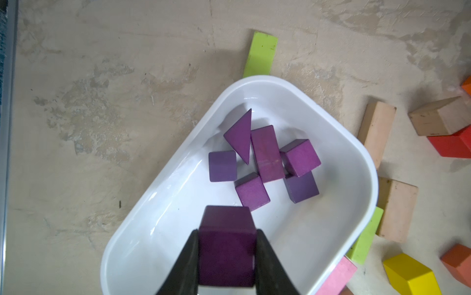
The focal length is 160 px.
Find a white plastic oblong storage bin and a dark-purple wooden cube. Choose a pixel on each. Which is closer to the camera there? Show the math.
White plastic oblong storage bin: pixel (311, 229), depth ~ 17.0 cm
Dark-purple wooden cube: pixel (228, 230), depth ~ 8.1 cm
Comparison: 8.1 < 17.0
Answer: dark-purple wooden cube
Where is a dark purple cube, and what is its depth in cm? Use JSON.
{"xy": [300, 157], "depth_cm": 17.4}
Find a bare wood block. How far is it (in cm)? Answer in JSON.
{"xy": [380, 113], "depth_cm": 19.0}
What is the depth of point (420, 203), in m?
0.202
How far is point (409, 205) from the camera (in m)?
0.174
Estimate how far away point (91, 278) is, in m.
0.208
